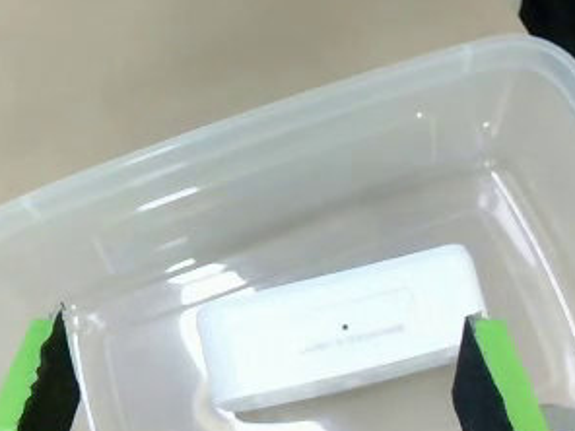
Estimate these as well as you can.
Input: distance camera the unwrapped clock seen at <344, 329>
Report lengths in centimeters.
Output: About 31.5 cm.
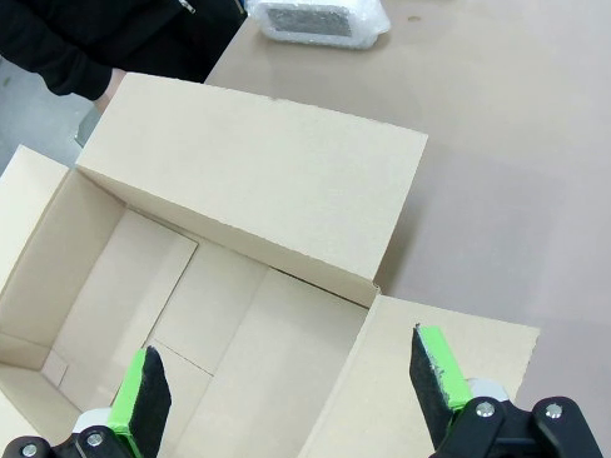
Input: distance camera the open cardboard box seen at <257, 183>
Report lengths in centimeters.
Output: About 36.6 cm.
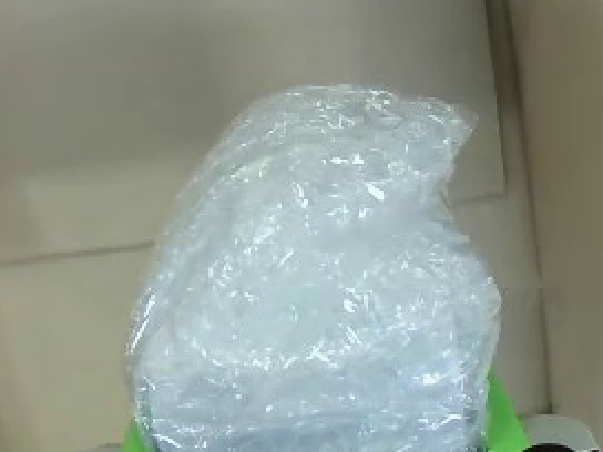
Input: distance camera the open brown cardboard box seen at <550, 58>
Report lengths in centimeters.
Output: About 20.0 cm.
